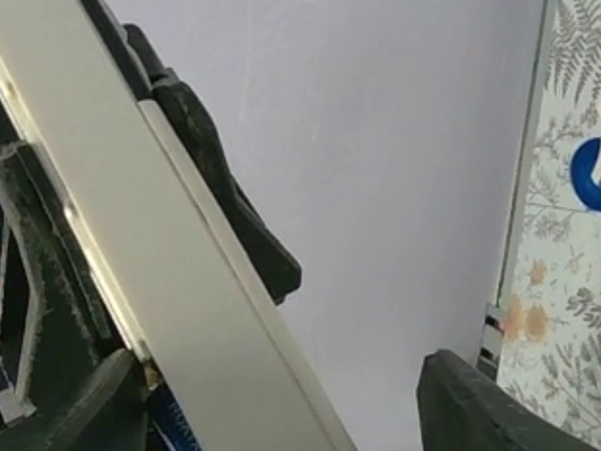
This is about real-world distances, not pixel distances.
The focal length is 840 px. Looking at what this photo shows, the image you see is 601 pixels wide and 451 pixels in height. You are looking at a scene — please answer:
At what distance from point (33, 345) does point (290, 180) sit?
55.1 centimetres

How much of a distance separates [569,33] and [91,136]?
545mm

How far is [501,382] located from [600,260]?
0.526 ft

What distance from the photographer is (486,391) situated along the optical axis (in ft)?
0.387

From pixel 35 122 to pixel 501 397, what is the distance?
89mm

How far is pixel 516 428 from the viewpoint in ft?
0.334

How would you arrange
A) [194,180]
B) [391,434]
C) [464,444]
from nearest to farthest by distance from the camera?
[464,444] < [194,180] < [391,434]

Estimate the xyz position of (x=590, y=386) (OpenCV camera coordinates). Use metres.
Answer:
(0.196, 0.109, 0.560)

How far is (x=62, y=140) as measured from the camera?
5.59 inches

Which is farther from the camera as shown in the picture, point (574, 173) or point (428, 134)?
point (428, 134)

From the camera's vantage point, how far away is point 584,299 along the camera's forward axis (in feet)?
1.888

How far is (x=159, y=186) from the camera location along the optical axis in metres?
0.139

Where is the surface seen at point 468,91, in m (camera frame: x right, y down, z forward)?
(0.147, -0.116, 0.742)

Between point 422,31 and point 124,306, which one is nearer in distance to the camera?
point 124,306

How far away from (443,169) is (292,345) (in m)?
0.636

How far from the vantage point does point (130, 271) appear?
13.4 cm

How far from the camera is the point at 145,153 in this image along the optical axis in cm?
14.1

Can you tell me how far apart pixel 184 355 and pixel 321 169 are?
1.960ft

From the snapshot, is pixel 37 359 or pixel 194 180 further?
pixel 37 359

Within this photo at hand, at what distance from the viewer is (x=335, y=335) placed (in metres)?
0.753

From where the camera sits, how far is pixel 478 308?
78.4 centimetres

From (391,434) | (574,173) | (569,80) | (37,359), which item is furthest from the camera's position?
(391,434)

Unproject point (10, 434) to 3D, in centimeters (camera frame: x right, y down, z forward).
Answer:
(-3.6, 2.6, 10.3)
